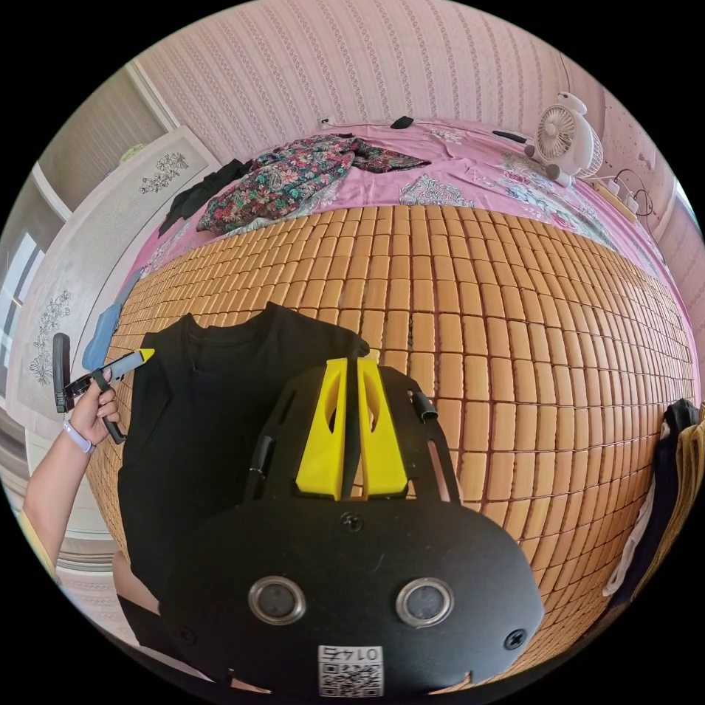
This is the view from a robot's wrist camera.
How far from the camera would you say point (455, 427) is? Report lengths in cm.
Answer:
14.7cm.
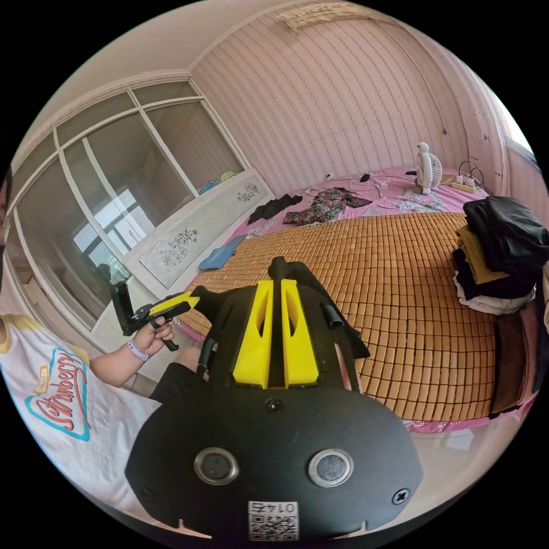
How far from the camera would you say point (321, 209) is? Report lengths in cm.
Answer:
94.1cm.
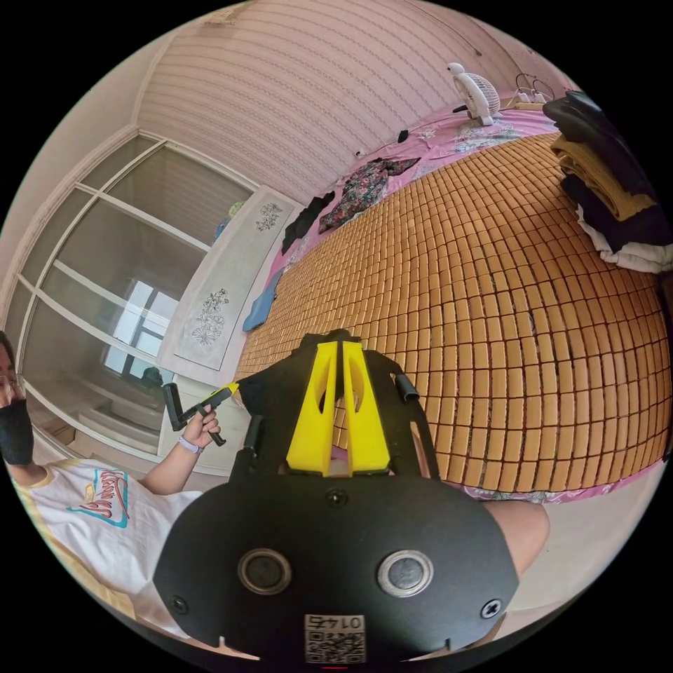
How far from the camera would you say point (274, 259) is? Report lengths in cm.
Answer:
152.6cm.
